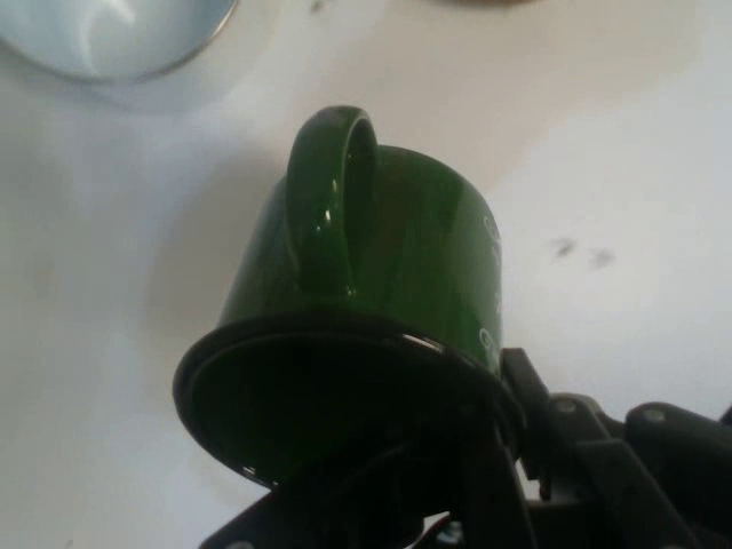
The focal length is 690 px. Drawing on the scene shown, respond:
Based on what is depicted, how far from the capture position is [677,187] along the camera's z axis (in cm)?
34.7

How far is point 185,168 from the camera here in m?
0.328

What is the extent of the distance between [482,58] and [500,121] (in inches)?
1.23

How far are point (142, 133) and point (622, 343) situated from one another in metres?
0.252

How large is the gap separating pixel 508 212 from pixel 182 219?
0.158 m

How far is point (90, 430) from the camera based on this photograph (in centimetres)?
34.8

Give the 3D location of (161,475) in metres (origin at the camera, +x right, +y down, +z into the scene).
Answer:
(-0.103, 0.101, 0.351)

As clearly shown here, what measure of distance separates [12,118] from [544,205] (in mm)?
256

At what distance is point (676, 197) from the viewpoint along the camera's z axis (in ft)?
1.139

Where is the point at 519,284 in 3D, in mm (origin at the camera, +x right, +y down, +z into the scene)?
(76, 5, 346)

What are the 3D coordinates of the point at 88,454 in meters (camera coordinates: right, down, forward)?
(-0.140, 0.091, 0.351)

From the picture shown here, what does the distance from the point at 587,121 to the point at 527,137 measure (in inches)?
1.20

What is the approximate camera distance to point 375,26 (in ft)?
1.070

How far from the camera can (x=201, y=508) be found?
353 millimetres

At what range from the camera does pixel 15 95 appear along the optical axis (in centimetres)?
32.3

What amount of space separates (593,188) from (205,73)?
7.66 inches

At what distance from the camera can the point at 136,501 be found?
35.5 cm

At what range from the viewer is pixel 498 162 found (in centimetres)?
33.9
